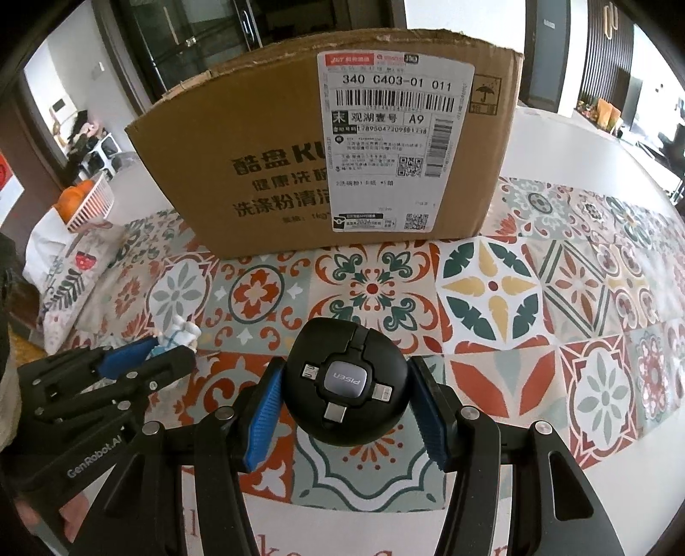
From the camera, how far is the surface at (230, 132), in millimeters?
116 millimeters, roughly.
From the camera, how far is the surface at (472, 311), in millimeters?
169 millimeters, roughly.
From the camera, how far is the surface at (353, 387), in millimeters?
96 millimeters, roughly.
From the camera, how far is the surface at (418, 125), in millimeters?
114 millimeters, roughly.
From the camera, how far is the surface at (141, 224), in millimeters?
301 millimeters, roughly.
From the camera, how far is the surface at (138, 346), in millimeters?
133 millimeters, roughly.
